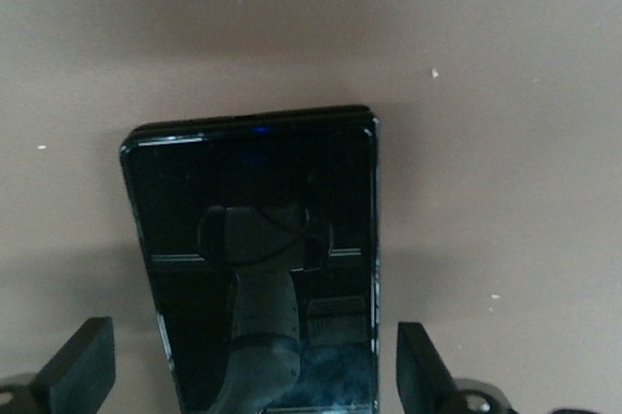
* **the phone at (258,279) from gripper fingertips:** 1.1in.
